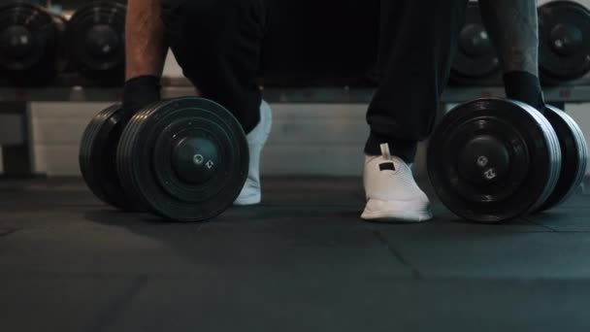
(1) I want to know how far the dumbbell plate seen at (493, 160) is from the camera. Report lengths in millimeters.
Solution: That's 1723 millimeters.
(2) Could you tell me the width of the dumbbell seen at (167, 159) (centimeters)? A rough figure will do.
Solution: Close to 21 centimeters.
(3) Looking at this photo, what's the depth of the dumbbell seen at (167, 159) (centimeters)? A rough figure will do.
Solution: The depth is 175 centimeters.
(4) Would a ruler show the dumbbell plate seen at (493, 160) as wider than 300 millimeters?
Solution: No
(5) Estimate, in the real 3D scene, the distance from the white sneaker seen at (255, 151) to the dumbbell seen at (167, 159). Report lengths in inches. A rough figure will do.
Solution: roughly 14 inches
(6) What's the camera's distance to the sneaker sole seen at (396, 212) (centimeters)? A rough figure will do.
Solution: Its depth is about 176 centimeters.
